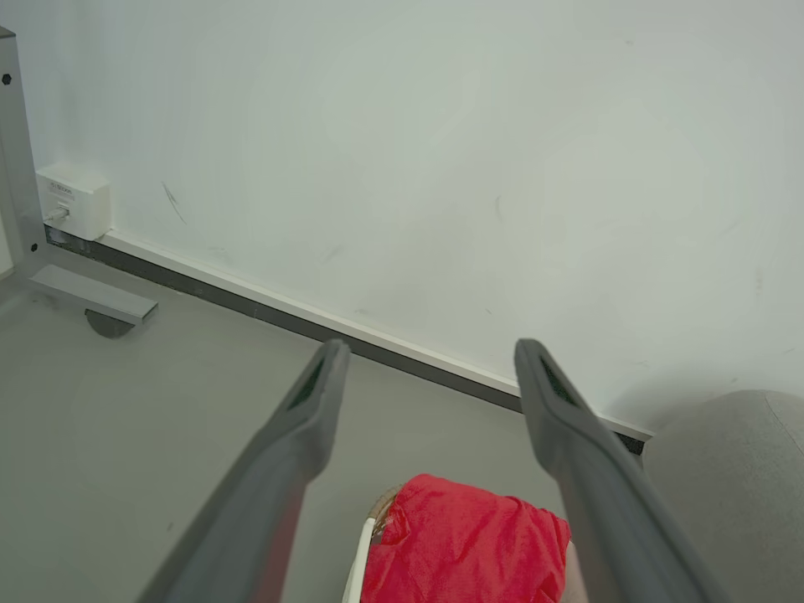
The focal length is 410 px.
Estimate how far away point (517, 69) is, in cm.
49.4
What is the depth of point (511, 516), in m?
0.47
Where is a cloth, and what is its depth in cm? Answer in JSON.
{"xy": [471, 547], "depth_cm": 43.9}
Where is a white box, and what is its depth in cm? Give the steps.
Pixel: (73, 189)
Opposite edges: (71, 165), (78, 236)
Size in pixels = √((78 - 71)² + (236 - 165)²) = 71 px
Real size ≈ 10.8 cm
Depth = focal length × real size / size in pixels = 410 × 10.8 / 71 = 62.4 cm
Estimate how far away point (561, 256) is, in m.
0.63
